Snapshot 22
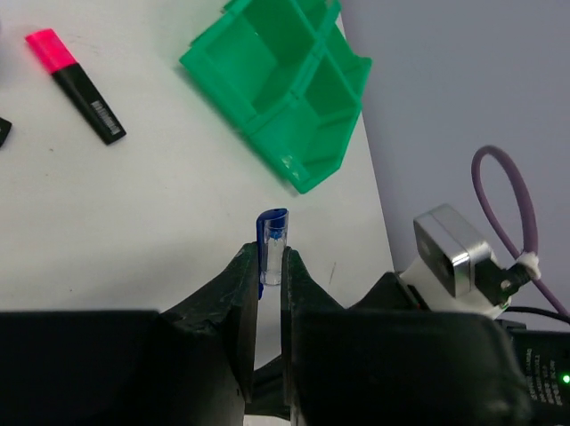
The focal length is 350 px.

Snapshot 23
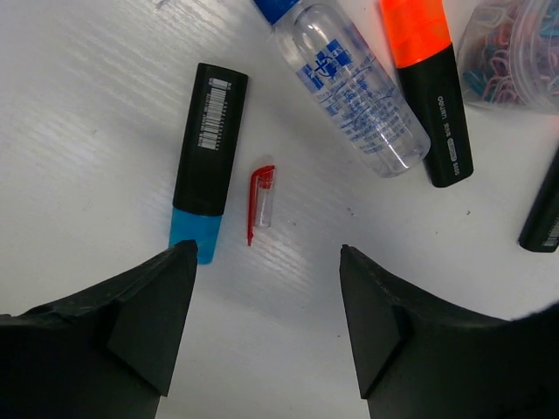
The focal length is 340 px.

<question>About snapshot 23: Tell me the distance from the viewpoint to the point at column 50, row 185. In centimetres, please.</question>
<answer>Roughly 17.9 cm.</answer>
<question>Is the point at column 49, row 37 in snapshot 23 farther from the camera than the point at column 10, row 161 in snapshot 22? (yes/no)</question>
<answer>No.</answer>
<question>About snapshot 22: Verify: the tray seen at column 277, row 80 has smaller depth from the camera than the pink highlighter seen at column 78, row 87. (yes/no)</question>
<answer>No.</answer>
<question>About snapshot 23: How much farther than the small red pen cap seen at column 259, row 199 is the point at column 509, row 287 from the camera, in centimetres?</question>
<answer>Roughly 5.0 cm.</answer>
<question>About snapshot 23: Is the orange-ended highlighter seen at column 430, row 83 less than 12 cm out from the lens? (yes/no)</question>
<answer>No.</answer>
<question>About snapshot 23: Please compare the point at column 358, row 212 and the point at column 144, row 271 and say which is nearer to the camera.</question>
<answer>The point at column 144, row 271.</answer>
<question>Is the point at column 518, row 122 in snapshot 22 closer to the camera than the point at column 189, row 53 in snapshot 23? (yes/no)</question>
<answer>No.</answer>
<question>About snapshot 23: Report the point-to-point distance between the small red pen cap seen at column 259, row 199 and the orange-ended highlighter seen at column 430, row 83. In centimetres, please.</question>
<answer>Roughly 10.4 cm.</answer>
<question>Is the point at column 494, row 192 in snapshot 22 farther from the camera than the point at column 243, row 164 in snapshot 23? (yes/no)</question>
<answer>Yes.</answer>
